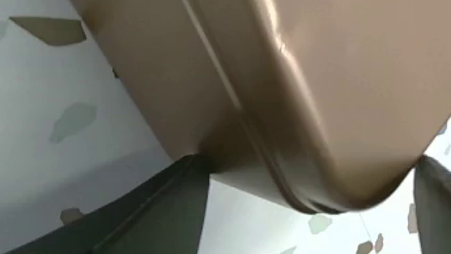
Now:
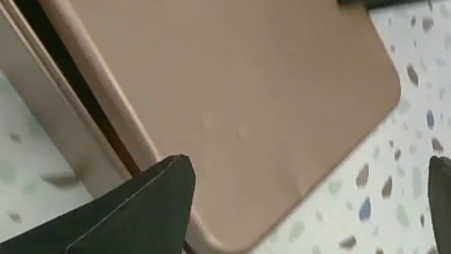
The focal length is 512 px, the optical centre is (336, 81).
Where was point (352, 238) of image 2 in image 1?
hidden
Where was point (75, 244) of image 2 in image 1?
on the gripper
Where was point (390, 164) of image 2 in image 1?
out of view
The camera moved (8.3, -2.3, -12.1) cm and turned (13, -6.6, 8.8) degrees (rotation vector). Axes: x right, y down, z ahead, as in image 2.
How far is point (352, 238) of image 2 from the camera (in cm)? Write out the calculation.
Match in image 1: hidden, so can't triangulate
Depth ≈ 39.1 cm
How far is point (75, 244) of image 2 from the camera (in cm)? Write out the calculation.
Match in image 1: it moves with the camera, so can't triangulate
Depth ≈ 8.4 cm
